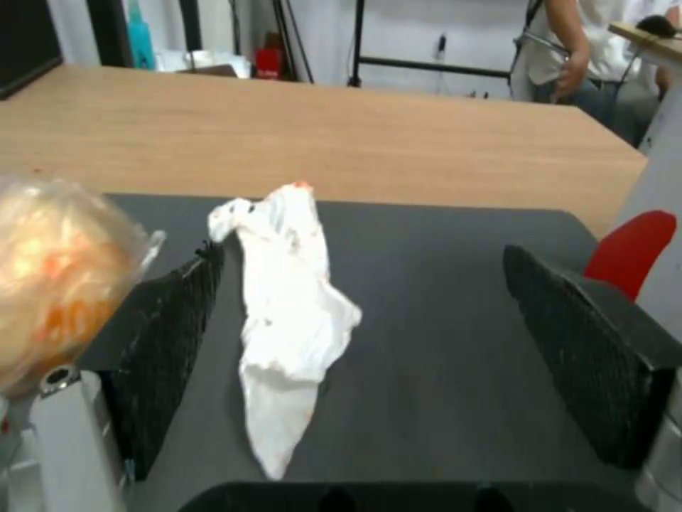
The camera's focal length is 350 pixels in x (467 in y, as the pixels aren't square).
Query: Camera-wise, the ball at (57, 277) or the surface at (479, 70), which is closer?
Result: The ball at (57, 277) is closer to the camera.
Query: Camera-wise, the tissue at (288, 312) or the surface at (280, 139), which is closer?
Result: The tissue at (288, 312) is closer to the camera.
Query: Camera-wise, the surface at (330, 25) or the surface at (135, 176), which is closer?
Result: The surface at (135, 176) is closer to the camera.
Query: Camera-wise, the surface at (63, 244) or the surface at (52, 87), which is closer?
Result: The surface at (63, 244) is closer to the camera.
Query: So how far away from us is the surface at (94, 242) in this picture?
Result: 17.8 centimetres.
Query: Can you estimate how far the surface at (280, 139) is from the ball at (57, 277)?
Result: Roughly 24.3 centimetres.
